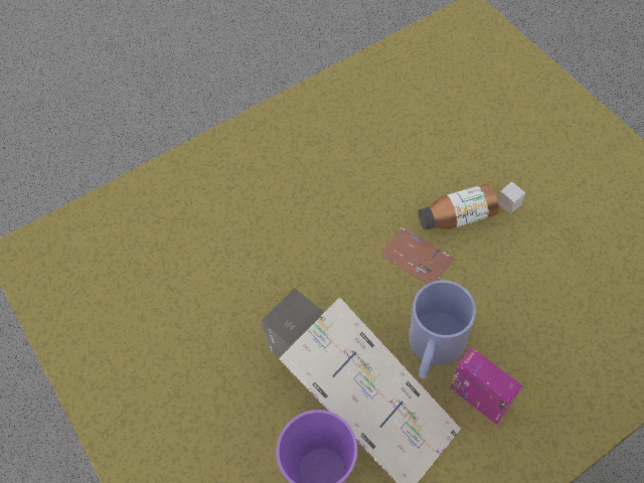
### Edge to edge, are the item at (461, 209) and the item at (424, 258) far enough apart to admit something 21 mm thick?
Nope.

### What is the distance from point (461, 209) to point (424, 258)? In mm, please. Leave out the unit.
82

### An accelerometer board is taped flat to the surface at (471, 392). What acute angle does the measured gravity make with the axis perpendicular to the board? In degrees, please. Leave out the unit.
90

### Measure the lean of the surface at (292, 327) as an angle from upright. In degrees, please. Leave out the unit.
90

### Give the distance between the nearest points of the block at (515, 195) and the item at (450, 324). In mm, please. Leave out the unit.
178

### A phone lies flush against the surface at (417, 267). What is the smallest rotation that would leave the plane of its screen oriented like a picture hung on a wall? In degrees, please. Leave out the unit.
90

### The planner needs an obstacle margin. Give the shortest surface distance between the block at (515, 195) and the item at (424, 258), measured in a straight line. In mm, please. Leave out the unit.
108

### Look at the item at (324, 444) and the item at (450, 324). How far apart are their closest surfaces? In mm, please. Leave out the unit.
115

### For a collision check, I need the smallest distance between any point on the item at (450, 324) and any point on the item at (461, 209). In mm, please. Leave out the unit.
111

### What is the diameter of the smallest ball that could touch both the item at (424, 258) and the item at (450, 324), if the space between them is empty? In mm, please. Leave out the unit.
35

